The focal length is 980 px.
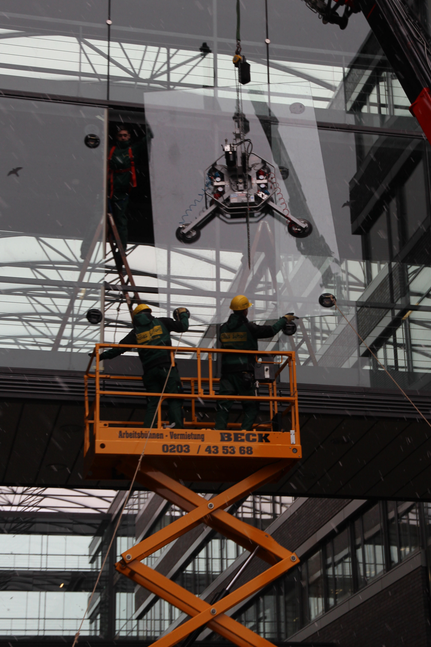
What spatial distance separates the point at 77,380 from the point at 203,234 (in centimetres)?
387

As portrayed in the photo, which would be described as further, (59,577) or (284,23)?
(59,577)

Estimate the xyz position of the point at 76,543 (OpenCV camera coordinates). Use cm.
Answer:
(-717, 1135, 5104)

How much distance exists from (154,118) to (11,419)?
6.17 meters

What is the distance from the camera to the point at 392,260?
683 inches

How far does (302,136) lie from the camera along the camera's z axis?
18.1 m

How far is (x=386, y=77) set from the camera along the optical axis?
18.6m

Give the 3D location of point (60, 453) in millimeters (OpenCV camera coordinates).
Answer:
(-2617, 2182, 16635)

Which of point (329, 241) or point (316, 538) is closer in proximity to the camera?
point (329, 241)

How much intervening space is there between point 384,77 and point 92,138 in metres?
5.80

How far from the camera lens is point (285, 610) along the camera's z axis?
36.7 m

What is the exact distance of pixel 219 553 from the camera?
43.3 meters

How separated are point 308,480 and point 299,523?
17.8m

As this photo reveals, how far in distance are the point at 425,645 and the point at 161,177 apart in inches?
586

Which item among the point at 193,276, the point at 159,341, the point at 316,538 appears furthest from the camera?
the point at 316,538

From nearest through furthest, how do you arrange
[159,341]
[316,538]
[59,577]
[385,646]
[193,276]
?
[159,341]
[193,276]
[385,646]
[316,538]
[59,577]

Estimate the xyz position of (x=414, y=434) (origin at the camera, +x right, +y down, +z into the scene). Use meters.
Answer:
(3.34, 1.85, 16.34)

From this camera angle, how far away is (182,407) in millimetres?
14873

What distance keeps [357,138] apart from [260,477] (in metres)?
7.52

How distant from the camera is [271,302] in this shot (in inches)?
657

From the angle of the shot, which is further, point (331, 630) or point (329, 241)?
point (331, 630)

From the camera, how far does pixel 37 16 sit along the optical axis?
18019 millimetres

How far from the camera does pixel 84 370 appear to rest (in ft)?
49.7
